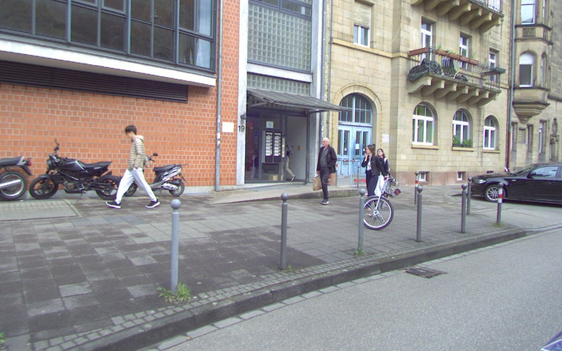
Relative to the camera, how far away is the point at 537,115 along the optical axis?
26325 millimetres

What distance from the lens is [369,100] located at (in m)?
16.3

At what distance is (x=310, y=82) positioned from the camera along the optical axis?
14.2 meters

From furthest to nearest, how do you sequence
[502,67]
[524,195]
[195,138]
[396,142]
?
1. [502,67]
2. [396,142]
3. [524,195]
4. [195,138]

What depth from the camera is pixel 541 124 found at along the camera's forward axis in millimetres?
26756

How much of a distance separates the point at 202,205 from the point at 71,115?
12.9 ft

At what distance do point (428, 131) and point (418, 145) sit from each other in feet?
6.71

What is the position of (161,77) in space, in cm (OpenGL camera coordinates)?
(-323, 254, -999)

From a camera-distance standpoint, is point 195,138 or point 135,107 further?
point 195,138

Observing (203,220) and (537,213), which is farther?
(537,213)

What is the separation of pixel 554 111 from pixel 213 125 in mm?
26704

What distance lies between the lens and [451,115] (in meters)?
19.1

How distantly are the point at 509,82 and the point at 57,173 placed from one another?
24518 millimetres

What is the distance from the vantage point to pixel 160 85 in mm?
10357

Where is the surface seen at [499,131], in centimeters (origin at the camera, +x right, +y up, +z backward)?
(1268, 250, -2343)

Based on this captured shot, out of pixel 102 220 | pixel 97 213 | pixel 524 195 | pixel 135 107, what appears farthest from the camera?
pixel 524 195

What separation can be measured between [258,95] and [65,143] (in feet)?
18.9

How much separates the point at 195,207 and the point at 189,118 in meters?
3.38

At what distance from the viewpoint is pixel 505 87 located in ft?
76.4

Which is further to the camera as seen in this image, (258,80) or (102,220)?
(258,80)

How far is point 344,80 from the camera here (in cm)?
1492

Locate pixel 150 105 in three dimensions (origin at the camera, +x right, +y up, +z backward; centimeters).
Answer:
(-360, 186, -1019)

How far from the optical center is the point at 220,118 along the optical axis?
37.9 feet
